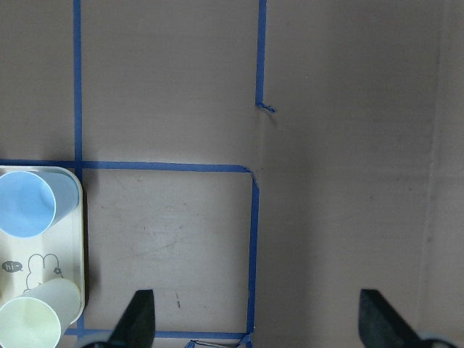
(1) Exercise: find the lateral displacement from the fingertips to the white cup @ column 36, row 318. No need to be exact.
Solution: left 279 mm
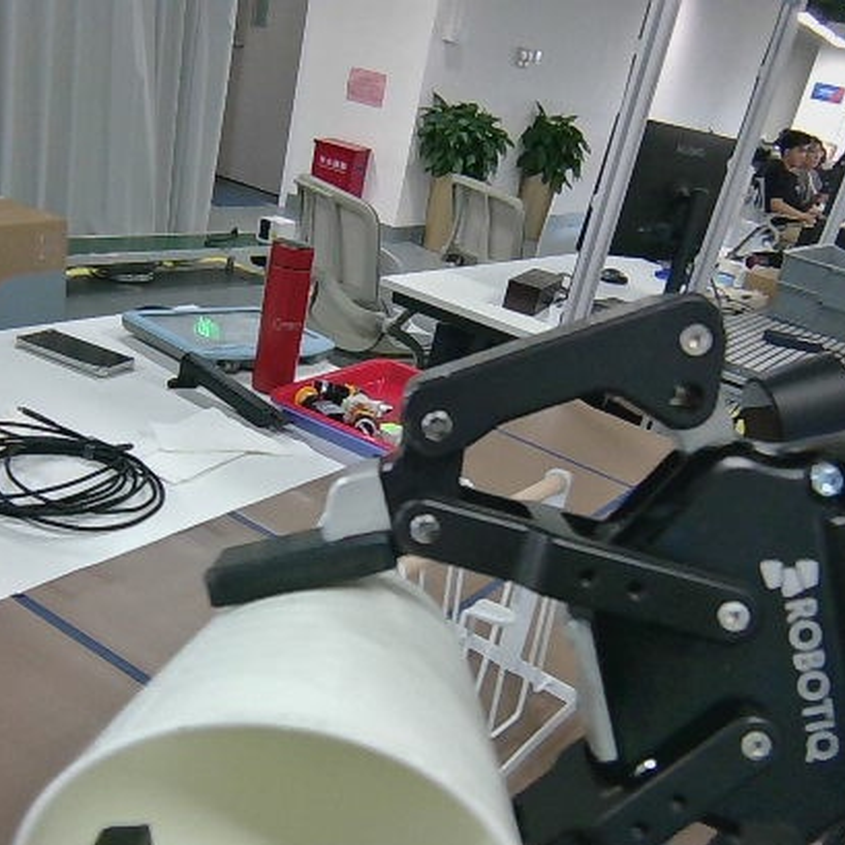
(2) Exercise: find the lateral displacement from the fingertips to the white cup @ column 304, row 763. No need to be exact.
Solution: left 25 mm
